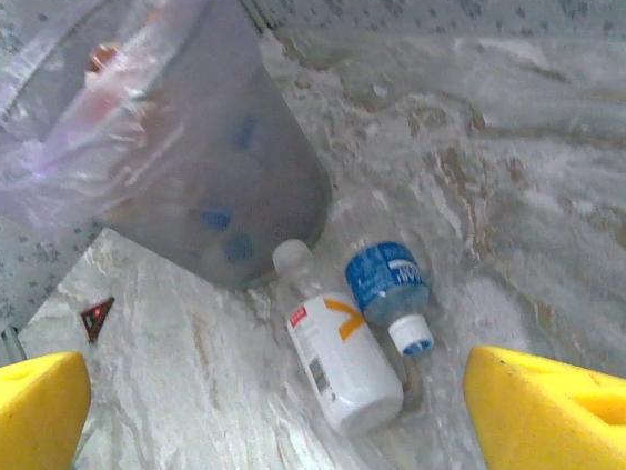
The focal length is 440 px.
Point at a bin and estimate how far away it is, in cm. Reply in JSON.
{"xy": [215, 160], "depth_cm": 38.2}
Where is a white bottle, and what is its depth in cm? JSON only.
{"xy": [344, 362], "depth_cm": 33.6}
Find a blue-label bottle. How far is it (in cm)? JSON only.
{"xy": [387, 285], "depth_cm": 35.8}
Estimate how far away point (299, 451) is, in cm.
38.4
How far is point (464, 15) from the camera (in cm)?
56.3
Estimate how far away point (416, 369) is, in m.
0.37
